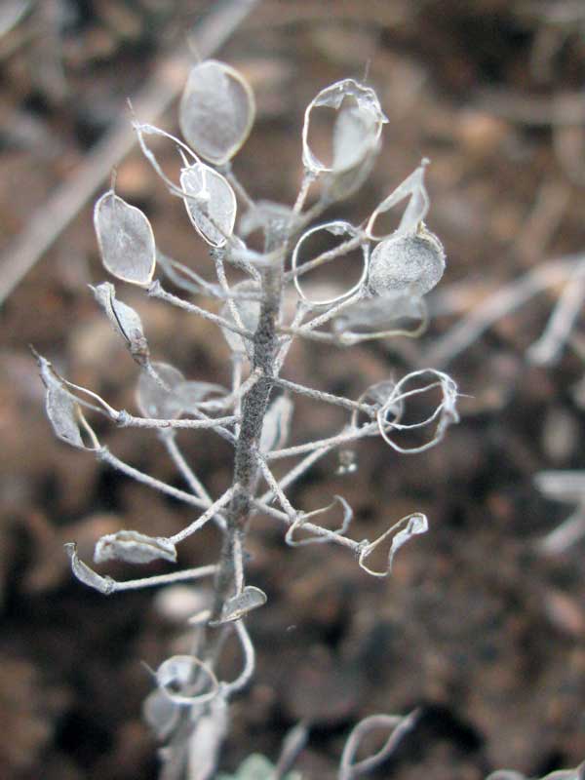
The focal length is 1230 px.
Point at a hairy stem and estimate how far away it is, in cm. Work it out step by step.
Location: (250, 429)
Edge pixels: (214, 619), (282, 253)
Span in the image = √((282 - 214)² + (619 - 253)²) = 372 px
True span ≈ 1.8 cm
Depth = focal length × true span / span in the image = 1230 × 1.8 / 372 = 6.0 cm
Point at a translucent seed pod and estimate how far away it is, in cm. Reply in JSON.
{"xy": [216, 111], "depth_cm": 5.5}
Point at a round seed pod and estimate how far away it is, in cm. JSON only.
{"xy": [407, 263], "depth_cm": 5.6}
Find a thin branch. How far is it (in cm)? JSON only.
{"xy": [148, 480], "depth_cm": 6.1}
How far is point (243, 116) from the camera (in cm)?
5.5
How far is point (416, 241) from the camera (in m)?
0.06
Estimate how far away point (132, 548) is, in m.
0.06
